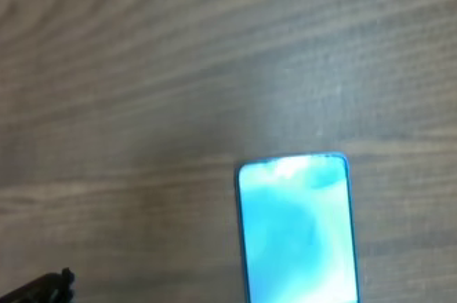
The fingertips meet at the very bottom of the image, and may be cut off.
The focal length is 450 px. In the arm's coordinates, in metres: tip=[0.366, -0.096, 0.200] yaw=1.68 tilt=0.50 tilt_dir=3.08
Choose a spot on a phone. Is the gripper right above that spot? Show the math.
Phone: at (293, 187)
Where the gripper would land: (259, 202)
Gap right in the picture ≈ 0.023 m
Gap up in the picture ≈ 0.011 m
Picture right, in the arm's axes = (cos(yaw), sin(yaw)) = (cos(1.68), sin(1.68)) = (-0.109, 0.994)
Picture up, in the arm's axes = (-sin(yaw), cos(yaw)) = (-0.994, -0.109)
Move = gap right * picture right + gap up * picture up = 0.023 * (-0.109, 0.994) + 0.011 * (-0.994, -0.109) = (-0.013, 0.022) m
Goal = tip + move = (0.366, -0.096) + (-0.013, 0.022) = (0.353, -0.074) m
Distance to move = sqrt((-0.013)^2 + 0.022^2) = 0.026 m
Lined up (within 0.02 m)? 0.026 >= 0.02, so no
